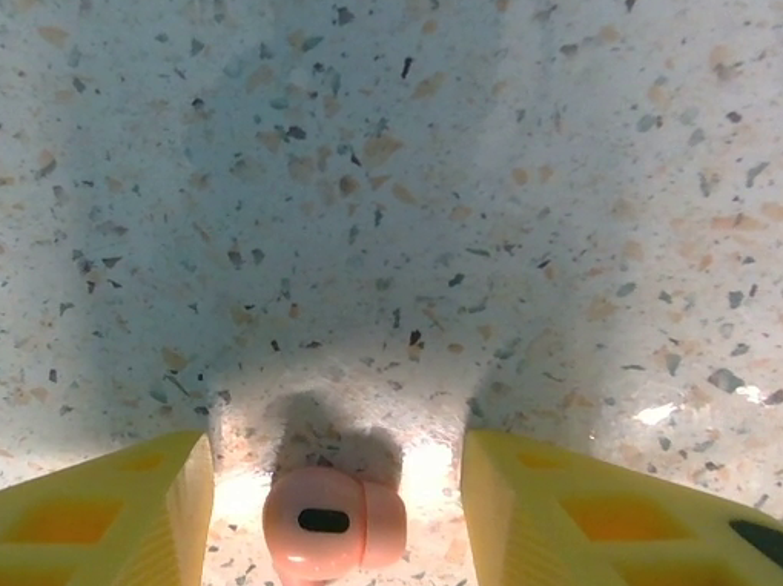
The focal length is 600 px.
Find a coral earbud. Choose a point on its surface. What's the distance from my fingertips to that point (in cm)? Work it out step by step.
Where the fingertips would meet: at (336, 460), depth ≈ 9.3 cm
Coral earbud: at (333, 523), depth ≈ 8.3 cm
Ahead = object depth − fingertip depth = 8.3 − 9.3 = -1.0 cm
Right of the fingertips ≈ -0.1 cm
Down from the fingertips ≈ 0.5 cm
Straight-line distance = √(ahead² + right² + down²) = √((-1.0)² + (-0.1)² + 0.5²) = 1.1 cm
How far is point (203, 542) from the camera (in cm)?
8.9
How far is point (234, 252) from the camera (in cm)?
8.5
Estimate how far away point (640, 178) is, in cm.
7.8
